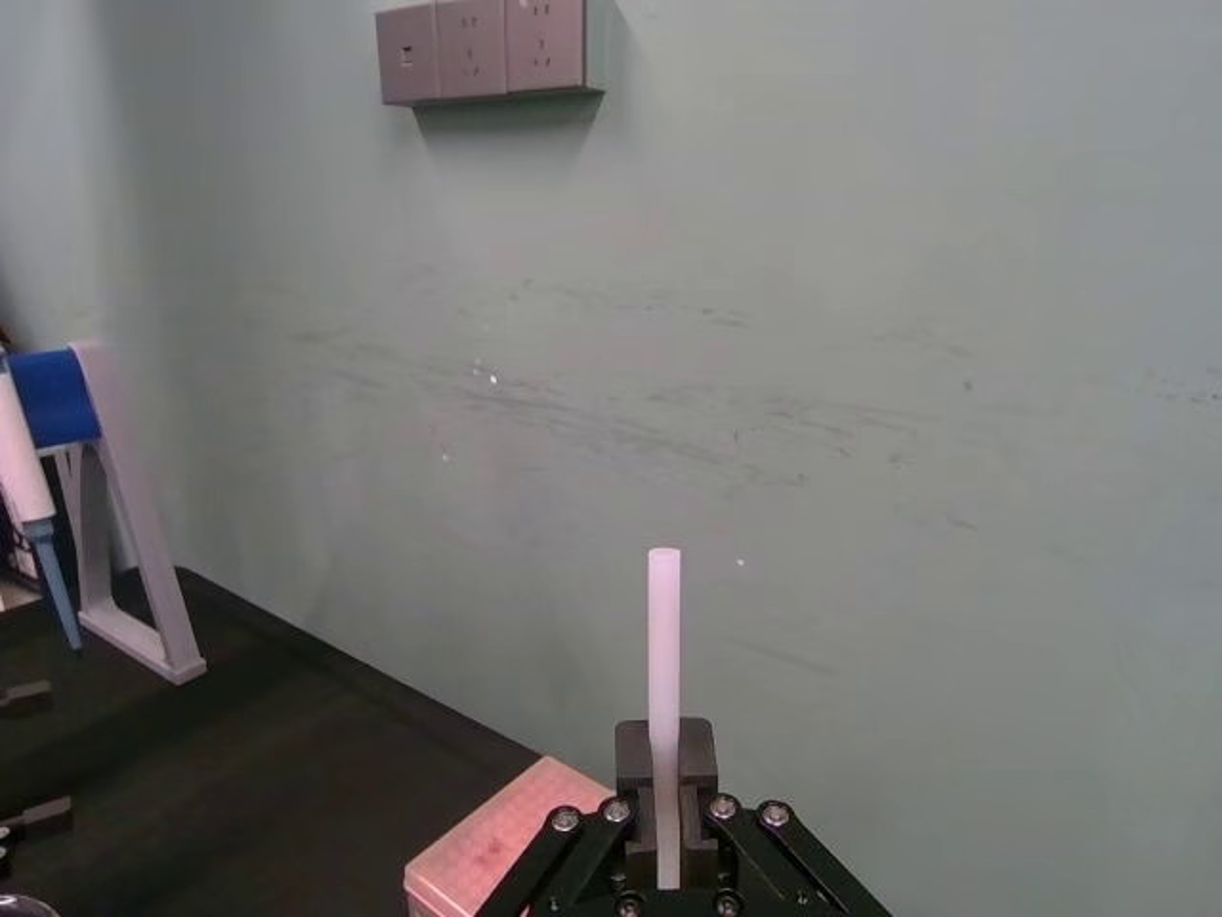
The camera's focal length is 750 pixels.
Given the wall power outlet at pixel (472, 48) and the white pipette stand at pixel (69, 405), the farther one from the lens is the wall power outlet.
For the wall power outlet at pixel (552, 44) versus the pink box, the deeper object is the wall power outlet.
